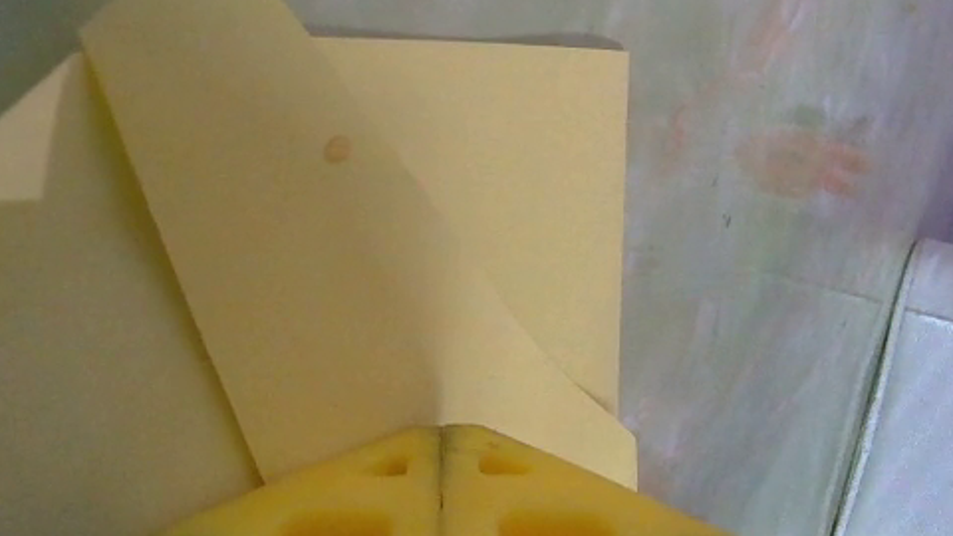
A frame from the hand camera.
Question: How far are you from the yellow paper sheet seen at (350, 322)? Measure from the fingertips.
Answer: Estimated at 2.2 cm.

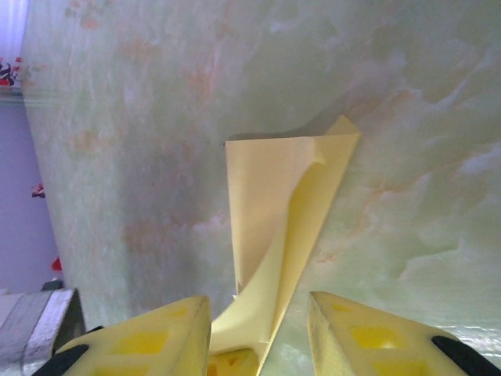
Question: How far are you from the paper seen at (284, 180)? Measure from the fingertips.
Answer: Estimated at 8.1 cm.

